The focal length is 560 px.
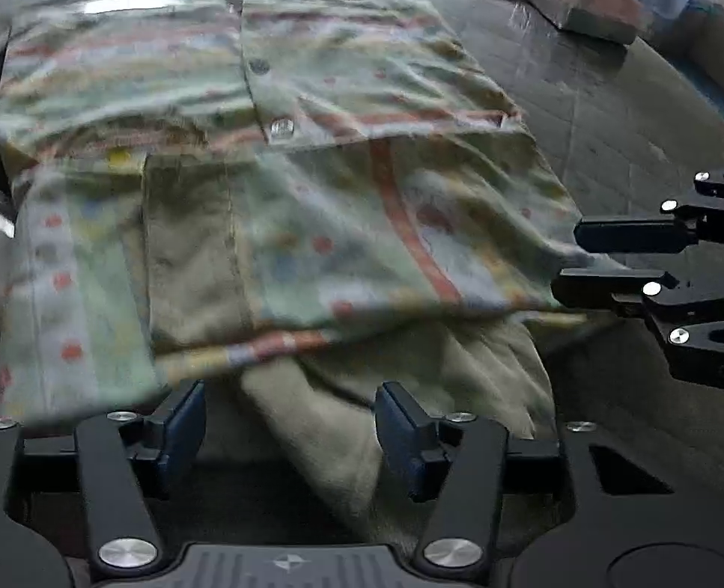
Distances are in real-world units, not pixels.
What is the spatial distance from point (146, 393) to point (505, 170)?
0.753 ft

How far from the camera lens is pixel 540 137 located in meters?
0.360

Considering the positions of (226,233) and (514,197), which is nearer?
(226,233)

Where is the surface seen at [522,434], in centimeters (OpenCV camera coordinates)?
(5.9, 5.1, 19.3)

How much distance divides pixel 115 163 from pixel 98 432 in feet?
0.632

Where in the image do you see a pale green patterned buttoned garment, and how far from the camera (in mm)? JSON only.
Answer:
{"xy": [258, 153], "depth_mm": 250}

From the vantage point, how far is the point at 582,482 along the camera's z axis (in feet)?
0.253

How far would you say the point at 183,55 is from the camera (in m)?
0.319

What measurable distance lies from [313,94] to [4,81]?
0.192 meters

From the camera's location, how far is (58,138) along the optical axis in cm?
24.4

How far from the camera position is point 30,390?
154 mm

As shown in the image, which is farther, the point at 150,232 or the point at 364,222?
the point at 364,222

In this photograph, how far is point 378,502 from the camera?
0.162 m

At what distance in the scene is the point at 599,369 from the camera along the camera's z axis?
0.250 meters

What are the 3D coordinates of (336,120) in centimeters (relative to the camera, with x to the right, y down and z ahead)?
(-1.3, -9.9, 30.7)

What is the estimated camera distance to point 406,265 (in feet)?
0.762

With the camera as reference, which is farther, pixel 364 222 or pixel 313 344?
pixel 364 222

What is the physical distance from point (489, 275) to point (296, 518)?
135mm
